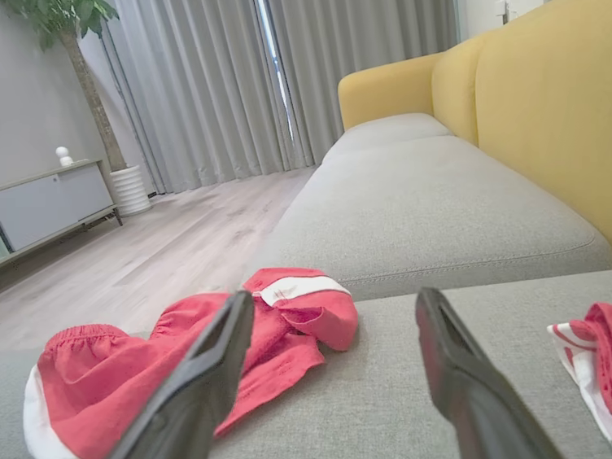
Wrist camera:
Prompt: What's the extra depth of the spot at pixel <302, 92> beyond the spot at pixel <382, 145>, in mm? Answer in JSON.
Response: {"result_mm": 2100}

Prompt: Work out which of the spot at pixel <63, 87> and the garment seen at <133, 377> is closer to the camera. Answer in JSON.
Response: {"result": "garment seen at <133, 377>"}

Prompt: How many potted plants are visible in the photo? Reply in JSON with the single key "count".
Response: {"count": 1}

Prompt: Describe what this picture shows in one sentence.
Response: A gripper's two dark fingers reach over a grey and yellow sofa with red and white clothing on it, in a room with a light wood-look floor, grey curtains, a low cabinet and a tall plant in a white pot.

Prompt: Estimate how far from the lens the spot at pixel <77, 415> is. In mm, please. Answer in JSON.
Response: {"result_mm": 270}

